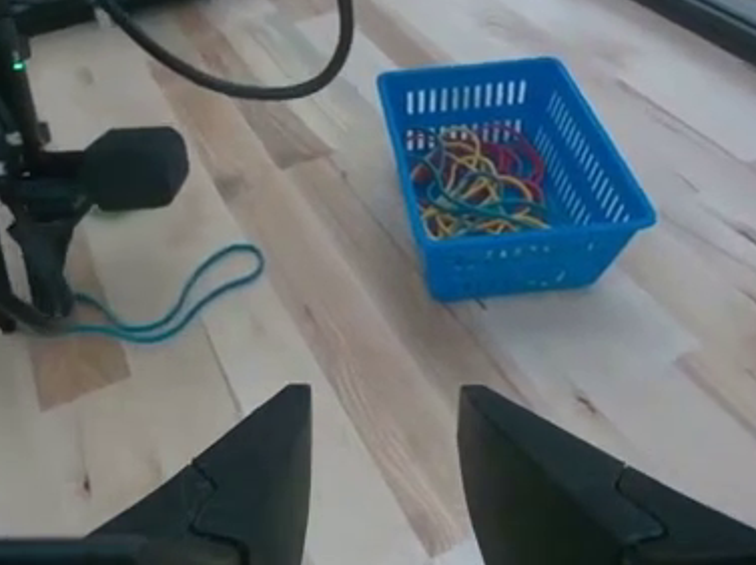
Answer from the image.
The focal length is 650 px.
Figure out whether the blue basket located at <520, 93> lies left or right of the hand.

right

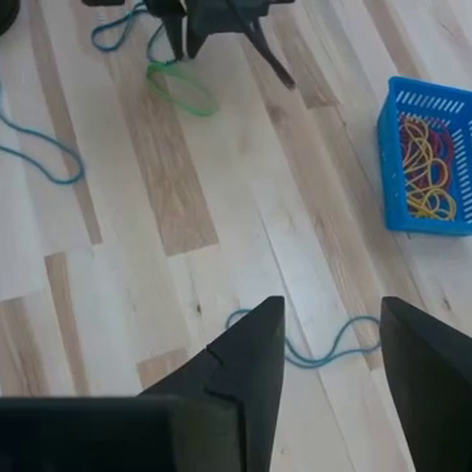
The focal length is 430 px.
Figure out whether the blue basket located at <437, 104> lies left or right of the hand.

right

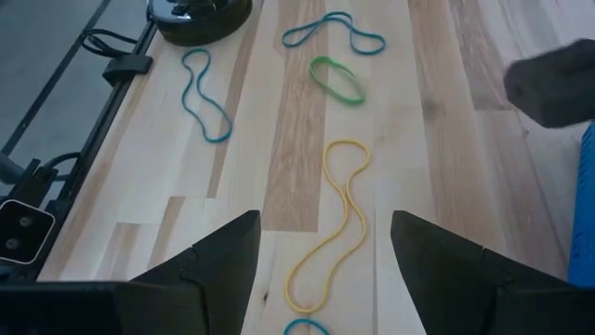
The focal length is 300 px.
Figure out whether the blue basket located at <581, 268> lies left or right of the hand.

right

